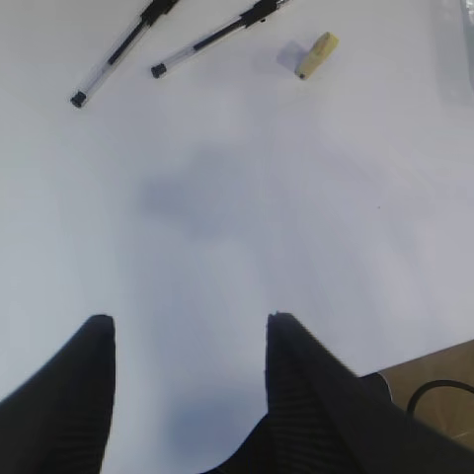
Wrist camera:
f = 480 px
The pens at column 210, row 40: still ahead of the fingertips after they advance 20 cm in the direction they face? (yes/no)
Yes
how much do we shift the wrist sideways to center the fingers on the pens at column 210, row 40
Right: 0.6 in
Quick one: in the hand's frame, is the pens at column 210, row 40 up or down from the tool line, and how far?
Up: 2.6 in
